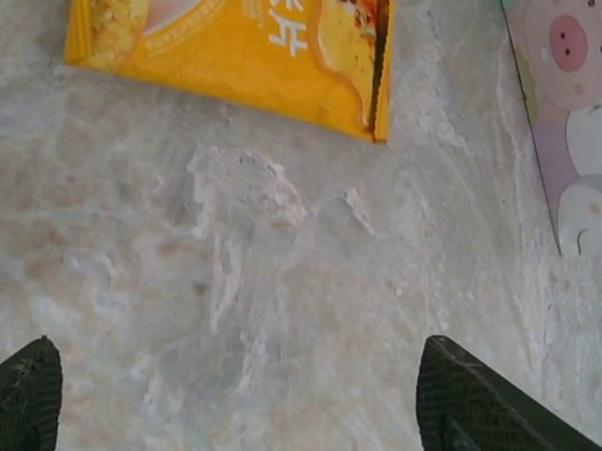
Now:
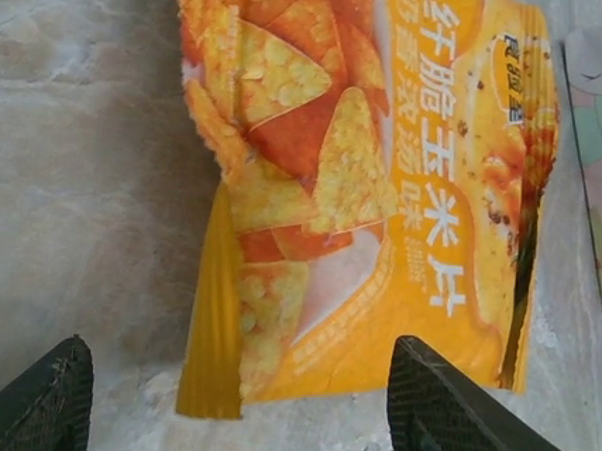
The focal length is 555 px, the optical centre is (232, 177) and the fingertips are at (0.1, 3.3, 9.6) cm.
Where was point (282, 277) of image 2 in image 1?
out of view
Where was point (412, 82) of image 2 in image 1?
out of view
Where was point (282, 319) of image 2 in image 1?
[132, 16]
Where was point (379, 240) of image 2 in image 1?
out of view
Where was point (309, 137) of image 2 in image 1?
out of view
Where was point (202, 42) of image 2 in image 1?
out of view
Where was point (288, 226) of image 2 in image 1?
out of view
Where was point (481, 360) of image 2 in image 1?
[335, 102]
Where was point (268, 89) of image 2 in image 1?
out of view
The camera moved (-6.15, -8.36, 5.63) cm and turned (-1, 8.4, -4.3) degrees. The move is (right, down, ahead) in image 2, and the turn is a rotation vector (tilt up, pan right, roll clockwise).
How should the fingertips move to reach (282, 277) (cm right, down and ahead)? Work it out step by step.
Same point in image 1: out of view, so can't triangulate
Depth by eye ≈ 10.8 cm
Right of the camera = (x − centre x) × depth / focal length = (282 − 232) × 10.8 / 555 = 1.0 cm
Down from the camera = (y − centre y) × depth / focal length = (277 − 177) × 10.8 / 555 = 1.9 cm
From the fingertips = (right, down, depth) − fingertips = (1.0, 1.9, 10.8) − (0.1, 3.3, 9.6) = (0.9, -1.4, 1.2) cm
If I closed now, would that point be between the fingertips? no
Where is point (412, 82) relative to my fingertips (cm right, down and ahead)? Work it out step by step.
Same point in image 1: out of view, so can't triangulate
Depth by eye ≈ 14.9 cm
Right of the camera = (x − centre x) × depth / focal length = (412 − 232) × 14.9 / 555 = 4.8 cm
Down from the camera = (y − centre y) × depth / focal length = (82 − 177) × 14.9 / 555 = -2.6 cm
From the fingertips = (right, down, depth) − fingertips = (4.8, -2.6, 14.9) − (0.1, 3.3, 9.6) = (4.7, -5.9, 5.3) cm
If I closed now, would that point be between the fingertips? no
